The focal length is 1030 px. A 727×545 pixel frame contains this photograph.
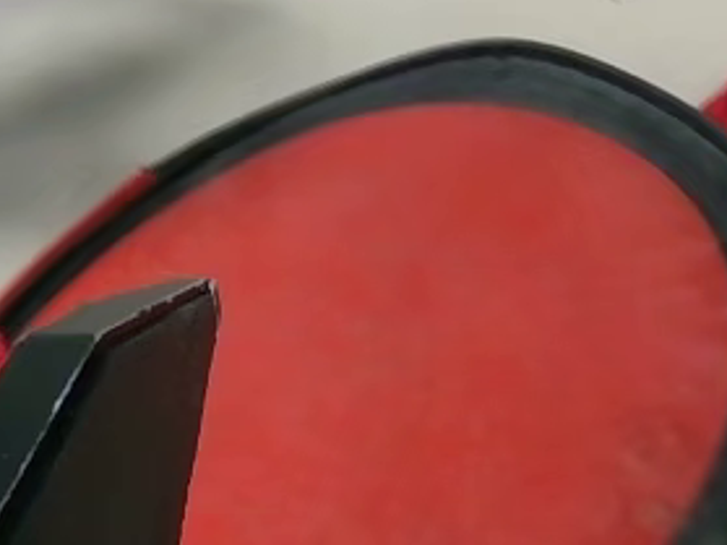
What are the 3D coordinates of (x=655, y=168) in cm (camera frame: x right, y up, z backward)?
(6.5, 2.3, -22.1)

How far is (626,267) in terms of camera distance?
0.685 ft

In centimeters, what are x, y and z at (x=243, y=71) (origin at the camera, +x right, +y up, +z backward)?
(-3.5, 6.0, -30.6)

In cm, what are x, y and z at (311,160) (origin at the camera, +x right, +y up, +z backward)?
(-1.3, 2.9, -25.9)

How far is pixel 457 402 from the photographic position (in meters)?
0.20

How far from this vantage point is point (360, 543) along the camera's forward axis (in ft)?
0.63

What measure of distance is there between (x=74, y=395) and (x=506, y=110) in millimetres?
191

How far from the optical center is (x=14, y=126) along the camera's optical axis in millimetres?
318

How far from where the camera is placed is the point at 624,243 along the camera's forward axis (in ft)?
0.70

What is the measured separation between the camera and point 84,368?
76 mm

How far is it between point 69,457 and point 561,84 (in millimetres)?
201

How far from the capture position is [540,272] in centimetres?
21.6

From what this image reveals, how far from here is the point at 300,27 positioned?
12.25 inches

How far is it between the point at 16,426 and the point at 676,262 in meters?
0.16

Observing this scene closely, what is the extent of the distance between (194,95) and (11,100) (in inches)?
2.53

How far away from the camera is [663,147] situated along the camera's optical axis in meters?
0.22

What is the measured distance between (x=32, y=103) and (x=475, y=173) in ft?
0.51
